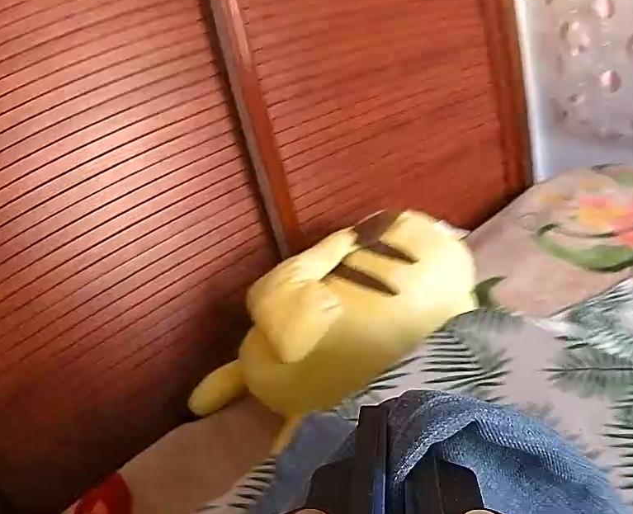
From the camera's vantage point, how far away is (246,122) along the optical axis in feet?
2.51

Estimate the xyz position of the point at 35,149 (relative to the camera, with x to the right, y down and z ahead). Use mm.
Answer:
(-373, -145, 598)

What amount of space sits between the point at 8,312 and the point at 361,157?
2.078 feet

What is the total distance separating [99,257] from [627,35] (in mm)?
1951

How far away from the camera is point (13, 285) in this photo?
2.022ft

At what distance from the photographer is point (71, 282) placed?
26.37 inches

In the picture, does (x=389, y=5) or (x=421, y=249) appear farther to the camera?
(x=389, y=5)

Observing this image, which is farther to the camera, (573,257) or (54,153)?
(573,257)

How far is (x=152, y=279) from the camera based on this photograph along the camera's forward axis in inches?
29.50

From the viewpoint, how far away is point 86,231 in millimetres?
670

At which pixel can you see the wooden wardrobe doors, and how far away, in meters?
[64, 60], 0.591 meters

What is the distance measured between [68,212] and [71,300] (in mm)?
124

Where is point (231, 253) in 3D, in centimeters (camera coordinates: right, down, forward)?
(-13.7, -0.6, 82.5)

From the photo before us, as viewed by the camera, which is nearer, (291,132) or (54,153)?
(54,153)

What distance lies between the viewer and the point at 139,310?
2.448ft

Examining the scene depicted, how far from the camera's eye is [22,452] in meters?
0.65

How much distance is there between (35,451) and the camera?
66.5 cm

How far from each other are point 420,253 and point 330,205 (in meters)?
0.23
